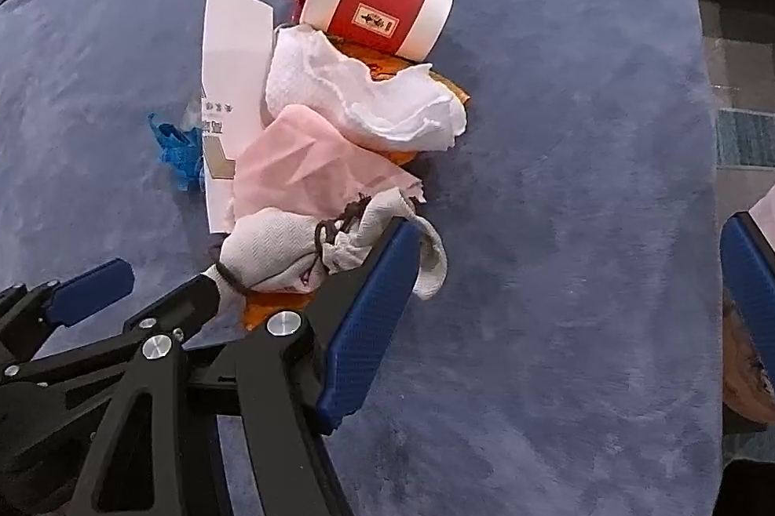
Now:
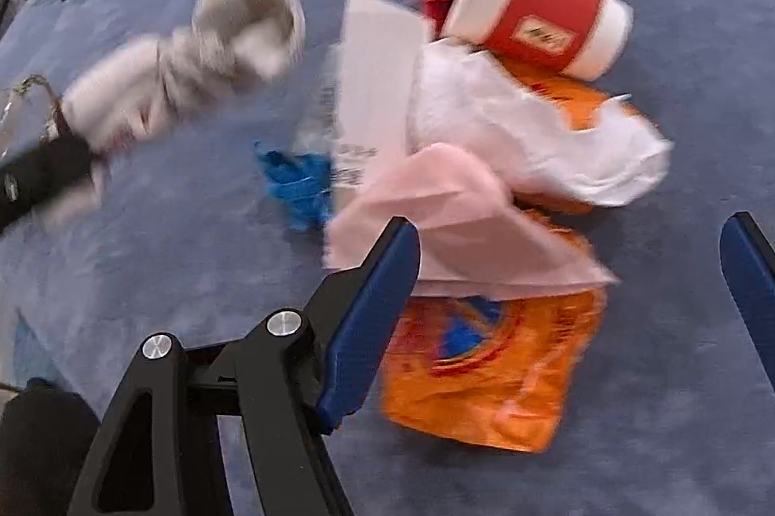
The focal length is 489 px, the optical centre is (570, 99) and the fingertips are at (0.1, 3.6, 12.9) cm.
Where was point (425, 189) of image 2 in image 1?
[293, 145]
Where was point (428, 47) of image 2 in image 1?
[283, 31]
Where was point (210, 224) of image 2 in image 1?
[115, 194]
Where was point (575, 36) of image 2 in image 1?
[398, 20]
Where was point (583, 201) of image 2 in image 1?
[378, 140]
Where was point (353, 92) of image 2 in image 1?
[211, 60]
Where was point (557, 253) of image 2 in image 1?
[373, 187]
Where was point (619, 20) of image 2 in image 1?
[440, 8]
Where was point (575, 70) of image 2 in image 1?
[405, 51]
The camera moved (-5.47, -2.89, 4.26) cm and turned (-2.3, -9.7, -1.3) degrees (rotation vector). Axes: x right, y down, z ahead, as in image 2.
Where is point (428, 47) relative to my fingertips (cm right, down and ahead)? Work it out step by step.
Same point in image 1: (283, 31)
Lens distortion: too large to triangulate
Estimated depth ≈ 23.5 cm
Right of the camera ≈ -7.1 cm
Down from the camera ≈ -2.6 cm
Offset = (right, down, depth) - fingertips = (-7.1, -2.6, 23.5) - (0.1, 3.6, 12.9) = (-7.2, -6.2, 10.6) cm
Is that point where the fingertips would close? no
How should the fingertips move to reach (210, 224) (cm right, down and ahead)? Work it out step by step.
Same point in image 1: (115, 194)
Lens distortion: significant, but it mostly cancels in the depth
With the camera's turn undone = (115, 194) rotated by (2.3, 9.7, 1.3) degrees = (250, 155)
Disparity in y = 155 - 224 = -69 px
Pixels from centre = 155 - 99 = 56 px
Depth = (focal length · move down - pixels from centre · move ahead) / disparity = (489 · (-2.89) - 56 · 4.26) / (-69) = (-1413.21 - 238.56) / (-69) = -1651.77 / (-69) = 23.9 cm
Right of the camera ≈ -22.8 cm
Down from the camera ≈ 7.9 cm
Offset = (right, down, depth) - fingertips = (-22.8, 7.9, 23.9) - (0.1, 3.6, 12.9) = (-22.9, 4.3, 11.0) cm
Is that point where the fingertips would close? no
